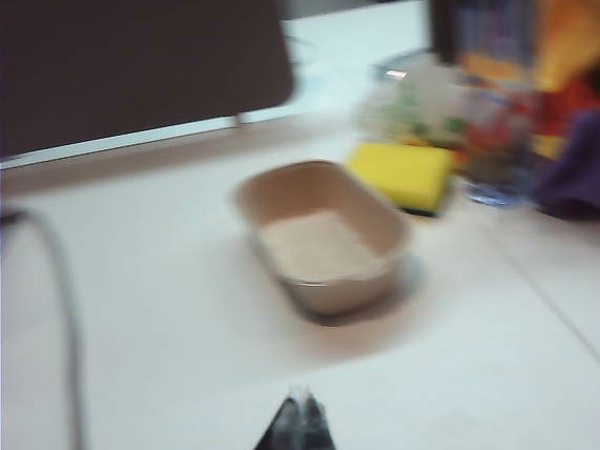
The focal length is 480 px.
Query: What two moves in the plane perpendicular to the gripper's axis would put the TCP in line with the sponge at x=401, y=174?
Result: The gripper should go 5.9 cm right and 11.8 cm down.
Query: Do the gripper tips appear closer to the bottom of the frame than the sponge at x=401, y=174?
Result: Yes.
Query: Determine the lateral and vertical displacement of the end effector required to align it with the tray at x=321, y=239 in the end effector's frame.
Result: The alignment correction needed for the tray at x=321, y=239 in the gripper's own frame is 1.7 cm left and 16.2 cm down.
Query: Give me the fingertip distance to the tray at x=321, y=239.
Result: Estimated at 34.4 cm.
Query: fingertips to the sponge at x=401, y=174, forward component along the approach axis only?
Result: Around 35.1 cm forward.
